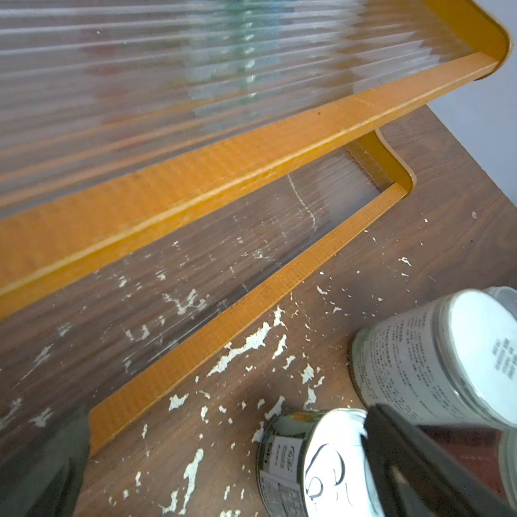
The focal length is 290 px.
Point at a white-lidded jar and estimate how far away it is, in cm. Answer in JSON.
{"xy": [445, 361], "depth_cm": 18.9}
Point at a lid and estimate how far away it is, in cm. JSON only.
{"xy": [491, 350], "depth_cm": 19.2}
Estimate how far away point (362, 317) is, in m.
0.29
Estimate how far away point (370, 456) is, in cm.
9.3
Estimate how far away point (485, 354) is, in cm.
18.9
